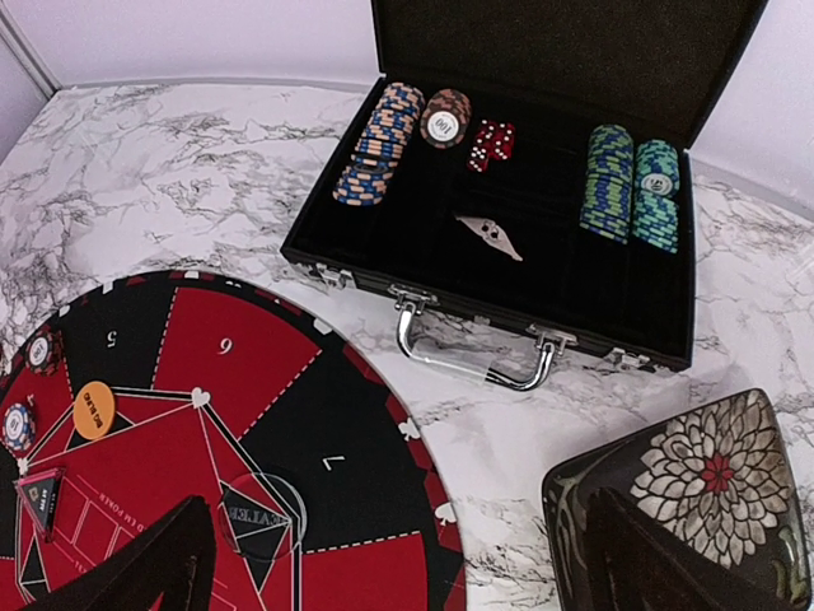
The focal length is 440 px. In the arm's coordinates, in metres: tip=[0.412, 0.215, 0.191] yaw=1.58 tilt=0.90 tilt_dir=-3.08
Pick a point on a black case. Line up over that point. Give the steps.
Black case: pixel (557, 69)
Where the gripper would land: (418, 508)
Gap right in the picture ≈ 0.130 m
Gap up in the picture ≈ 0.318 m
Picture right, in the arm's axes = (cos(yaw), sin(yaw)) = (cos(1.58), sin(1.58)) = (-0.009, 1.000)
Picture up, in the arm's axes = (-sin(yaw), cos(yaw)) = (-1.000, -0.009)
Move = gap right × picture right + gap up × picture up = 0.130 × (-0.009, 1.000) + 0.318 × (-1.000, -0.009) = (-0.319, 0.127) m
Goal = tip + move = (0.412, 0.215) + (-0.319, 0.127) = (0.093, 0.342) m
Length of the move = √((-0.319)² + 0.127²) = 0.343 m
Lined up to begin with (within 0.02 m)? 0.343 ≥ 0.02, so no
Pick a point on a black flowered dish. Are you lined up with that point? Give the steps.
Black flowered dish: pixel (707, 471)
Where the gripper would land: (418, 508)
Gap right in the picture ≈ 0.203 m
Gap up in the picture ≈ 0.001 m
Picture right, in the arm's axes = (cos(yaw), sin(yaw)) = (cos(1.58), sin(1.58)) = (-0.009, 1.000)
Picture up, in the arm's axes = (-sin(yaw), cos(yaw)) = (-1.000, -0.009)
Move = gap right × picture right + gap up × picture up = 0.203 × (-0.009, 1.000) + 0.001 × (-1.000, -0.009) = (-0.003, 0.203) m
Goal = tip + move = (0.412, 0.215) + (-0.003, 0.203) = (0.409, 0.418) m
Length of the move = √((-0.003)² + 0.203²) = 0.203 m
Lined up (within 0.02 m)? 0.203 ≥ 0.02, so no
